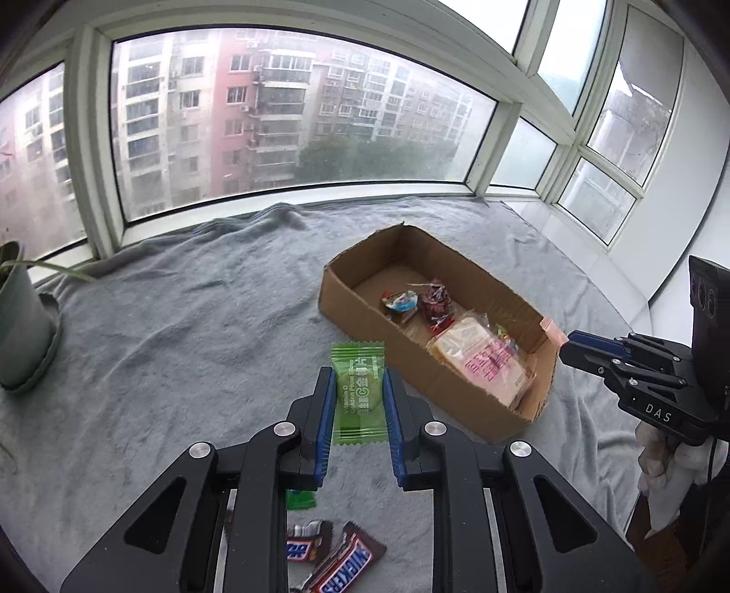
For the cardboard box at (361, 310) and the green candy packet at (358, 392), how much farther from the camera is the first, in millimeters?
139
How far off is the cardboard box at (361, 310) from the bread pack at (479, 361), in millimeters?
125
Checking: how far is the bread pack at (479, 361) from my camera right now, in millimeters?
251
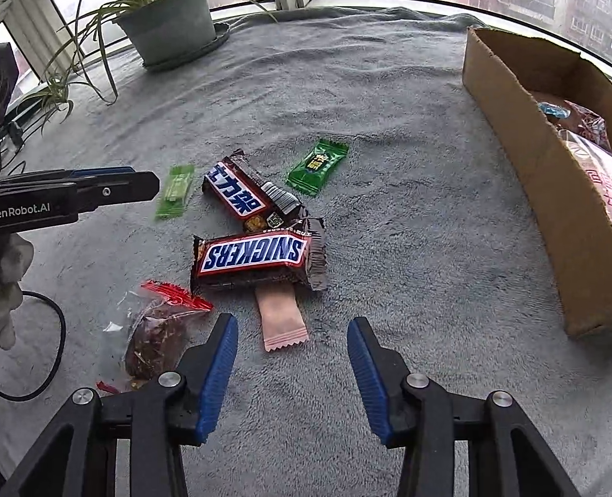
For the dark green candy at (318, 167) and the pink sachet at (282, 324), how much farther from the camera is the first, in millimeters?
47
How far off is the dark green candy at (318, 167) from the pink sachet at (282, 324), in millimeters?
106
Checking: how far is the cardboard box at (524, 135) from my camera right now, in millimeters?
148
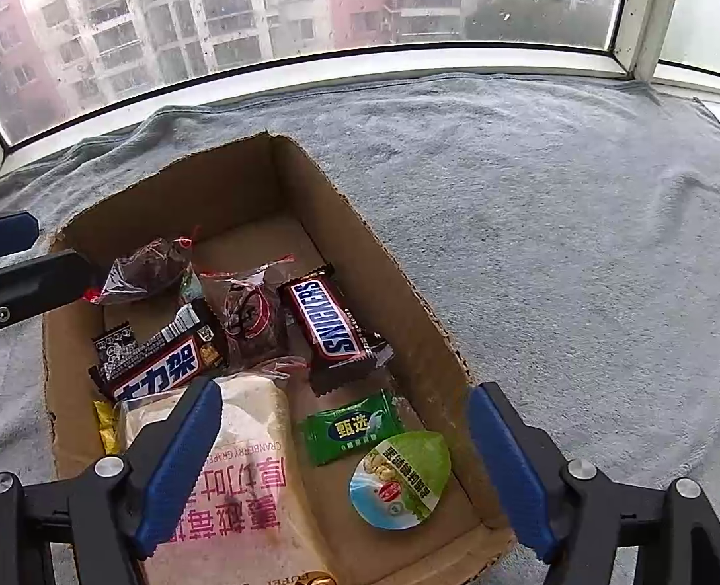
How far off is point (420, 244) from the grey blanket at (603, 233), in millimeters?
145
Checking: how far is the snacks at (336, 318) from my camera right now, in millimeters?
196
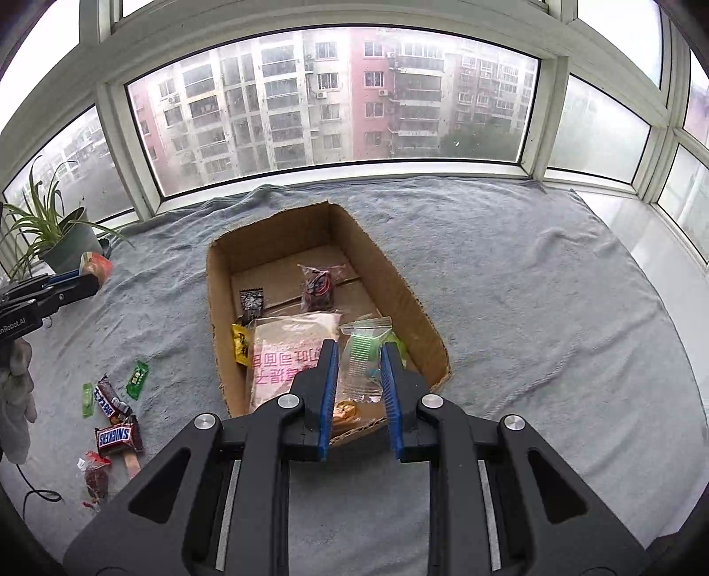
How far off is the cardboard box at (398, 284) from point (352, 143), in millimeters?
358
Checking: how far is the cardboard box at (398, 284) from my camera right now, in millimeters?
250
